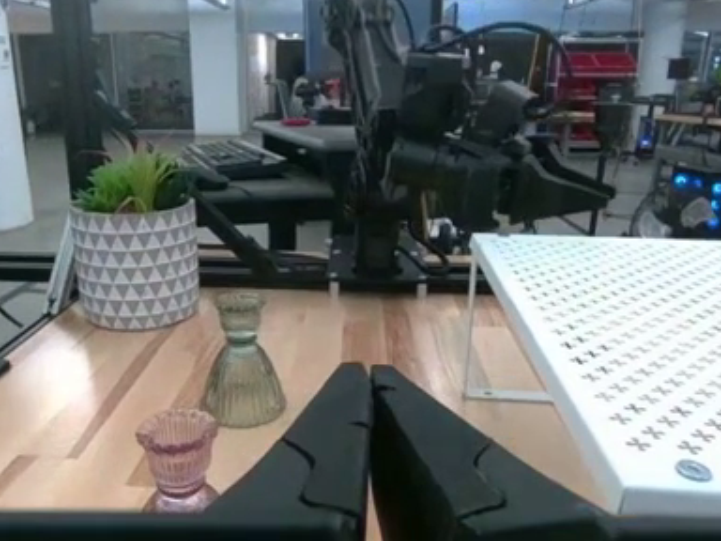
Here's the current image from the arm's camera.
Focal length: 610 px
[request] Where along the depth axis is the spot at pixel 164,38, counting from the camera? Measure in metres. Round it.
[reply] 3.97
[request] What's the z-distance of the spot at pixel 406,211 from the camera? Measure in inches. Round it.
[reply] 29
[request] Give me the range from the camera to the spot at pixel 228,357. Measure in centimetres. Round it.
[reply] 47
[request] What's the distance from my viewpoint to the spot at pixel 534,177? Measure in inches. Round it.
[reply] 21
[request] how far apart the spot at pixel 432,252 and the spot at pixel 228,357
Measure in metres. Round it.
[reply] 0.43
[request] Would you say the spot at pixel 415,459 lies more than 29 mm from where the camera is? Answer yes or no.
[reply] Yes.
